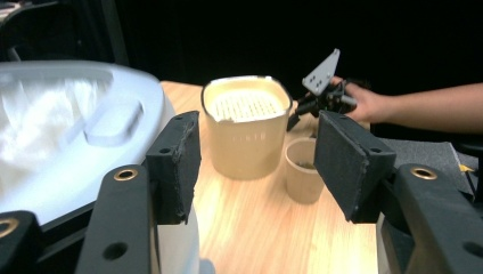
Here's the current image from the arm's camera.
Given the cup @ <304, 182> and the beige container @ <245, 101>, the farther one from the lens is the beige container.
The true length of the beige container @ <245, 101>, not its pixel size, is 0.19 meters.
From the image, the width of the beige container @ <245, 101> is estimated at 0.12 meters.
